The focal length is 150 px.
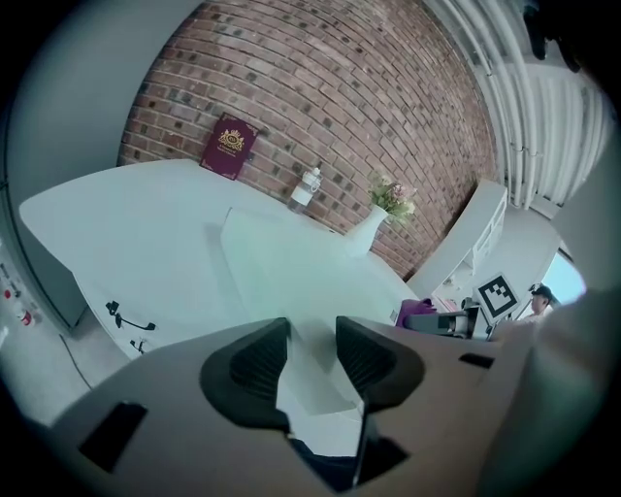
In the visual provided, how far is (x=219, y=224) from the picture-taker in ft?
0.804

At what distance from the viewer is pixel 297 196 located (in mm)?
586

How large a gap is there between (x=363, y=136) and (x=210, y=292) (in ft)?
2.612

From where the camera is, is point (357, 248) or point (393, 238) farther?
point (393, 238)

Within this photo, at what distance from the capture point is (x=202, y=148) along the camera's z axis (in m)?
0.446

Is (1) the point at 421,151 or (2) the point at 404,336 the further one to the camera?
(1) the point at 421,151

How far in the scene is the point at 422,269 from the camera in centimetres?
112.7

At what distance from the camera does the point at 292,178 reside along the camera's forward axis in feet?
2.009

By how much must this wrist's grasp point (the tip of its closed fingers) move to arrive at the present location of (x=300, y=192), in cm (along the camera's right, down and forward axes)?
(-5.0, -27.7, 46.9)

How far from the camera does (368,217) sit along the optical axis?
479 millimetres

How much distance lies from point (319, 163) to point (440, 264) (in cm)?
125.4

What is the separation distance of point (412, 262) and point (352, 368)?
4.780ft

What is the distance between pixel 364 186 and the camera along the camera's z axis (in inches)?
27.90

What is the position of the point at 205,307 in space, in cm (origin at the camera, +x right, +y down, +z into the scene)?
(-10.5, 6.0, 12.1)

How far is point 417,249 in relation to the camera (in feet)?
3.658

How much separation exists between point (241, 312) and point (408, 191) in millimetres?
514

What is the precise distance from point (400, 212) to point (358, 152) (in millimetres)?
385

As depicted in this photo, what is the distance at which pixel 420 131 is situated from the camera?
0.581 m

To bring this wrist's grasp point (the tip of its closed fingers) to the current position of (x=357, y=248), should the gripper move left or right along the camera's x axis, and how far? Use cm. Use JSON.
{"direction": "right", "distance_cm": 15.3}

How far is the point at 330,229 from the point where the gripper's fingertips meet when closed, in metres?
0.682

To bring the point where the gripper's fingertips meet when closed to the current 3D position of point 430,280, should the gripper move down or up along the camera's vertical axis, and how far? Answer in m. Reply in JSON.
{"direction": "down", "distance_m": 0.231}

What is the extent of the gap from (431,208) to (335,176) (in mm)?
832

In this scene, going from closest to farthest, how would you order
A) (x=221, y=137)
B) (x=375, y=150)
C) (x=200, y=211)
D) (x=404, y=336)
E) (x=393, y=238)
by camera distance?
(x=404, y=336)
(x=200, y=211)
(x=221, y=137)
(x=375, y=150)
(x=393, y=238)

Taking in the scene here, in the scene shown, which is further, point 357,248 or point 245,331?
point 357,248

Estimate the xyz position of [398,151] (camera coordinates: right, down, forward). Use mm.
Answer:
(470, -510, 633)

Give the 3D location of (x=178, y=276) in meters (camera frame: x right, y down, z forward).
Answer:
(-0.144, 0.032, 0.125)

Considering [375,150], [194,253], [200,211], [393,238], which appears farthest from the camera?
[393,238]
